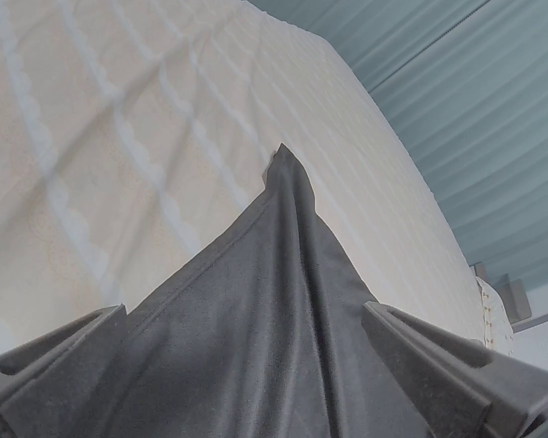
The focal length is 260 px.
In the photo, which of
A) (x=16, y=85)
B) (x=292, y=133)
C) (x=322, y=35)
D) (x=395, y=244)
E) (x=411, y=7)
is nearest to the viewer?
(x=16, y=85)

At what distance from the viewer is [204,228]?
21.5 cm

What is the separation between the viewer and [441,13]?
3.130 feet

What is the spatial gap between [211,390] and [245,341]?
47 mm

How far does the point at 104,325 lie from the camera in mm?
78

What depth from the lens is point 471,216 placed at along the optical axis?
4.453ft

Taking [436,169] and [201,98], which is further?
[436,169]

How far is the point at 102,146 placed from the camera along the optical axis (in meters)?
0.169

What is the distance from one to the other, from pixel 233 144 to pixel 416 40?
4.702 ft

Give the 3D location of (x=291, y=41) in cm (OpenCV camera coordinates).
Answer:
(6.3, -51.9, 65.0)

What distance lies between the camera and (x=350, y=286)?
1.046 feet

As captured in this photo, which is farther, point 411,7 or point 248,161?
point 411,7

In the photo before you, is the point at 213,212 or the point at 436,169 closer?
the point at 213,212

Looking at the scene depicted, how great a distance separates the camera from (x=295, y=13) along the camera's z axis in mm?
1303

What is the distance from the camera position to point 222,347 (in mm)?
183

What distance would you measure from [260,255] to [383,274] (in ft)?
0.873

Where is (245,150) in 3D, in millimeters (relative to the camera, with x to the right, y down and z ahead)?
(-32, -79, 292)

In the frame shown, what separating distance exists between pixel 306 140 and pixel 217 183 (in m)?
0.221

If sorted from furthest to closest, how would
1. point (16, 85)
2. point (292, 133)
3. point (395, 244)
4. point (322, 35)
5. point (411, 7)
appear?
point (322, 35) > point (411, 7) > point (395, 244) > point (292, 133) > point (16, 85)

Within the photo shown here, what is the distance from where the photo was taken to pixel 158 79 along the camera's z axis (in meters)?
0.234

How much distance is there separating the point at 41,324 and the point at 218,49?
1.344 ft

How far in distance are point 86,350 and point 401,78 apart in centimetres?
160.7

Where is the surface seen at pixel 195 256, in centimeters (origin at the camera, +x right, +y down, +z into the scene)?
(-6.2, 3.1, 20.0)
